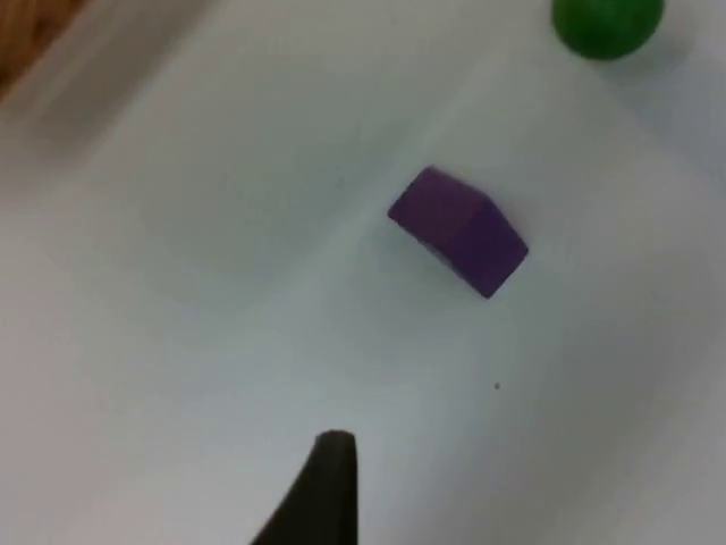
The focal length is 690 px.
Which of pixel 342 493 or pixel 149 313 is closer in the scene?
pixel 342 493

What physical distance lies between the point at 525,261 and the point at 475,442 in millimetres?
81

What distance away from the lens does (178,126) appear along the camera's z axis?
1.001 ft

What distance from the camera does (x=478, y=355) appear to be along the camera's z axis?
29.9 cm

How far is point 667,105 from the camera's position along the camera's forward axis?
0.30 meters

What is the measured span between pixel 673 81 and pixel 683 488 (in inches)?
6.90

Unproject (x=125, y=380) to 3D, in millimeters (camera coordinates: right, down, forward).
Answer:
(-102, 38, 300)

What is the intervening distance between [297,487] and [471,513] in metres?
0.22

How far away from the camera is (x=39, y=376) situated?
0.30 metres

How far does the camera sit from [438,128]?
30.4 centimetres

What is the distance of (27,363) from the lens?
0.30 meters

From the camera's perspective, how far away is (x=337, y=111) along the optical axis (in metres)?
0.30

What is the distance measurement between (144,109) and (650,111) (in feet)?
0.72

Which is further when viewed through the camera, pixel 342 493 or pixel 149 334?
pixel 149 334

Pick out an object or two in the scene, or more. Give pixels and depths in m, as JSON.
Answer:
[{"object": "ball", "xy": [607, 23], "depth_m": 0.276}]

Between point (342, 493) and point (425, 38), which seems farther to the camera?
point (425, 38)

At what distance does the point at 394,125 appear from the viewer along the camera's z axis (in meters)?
0.30

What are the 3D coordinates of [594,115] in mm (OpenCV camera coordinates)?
(101, -77, 303)
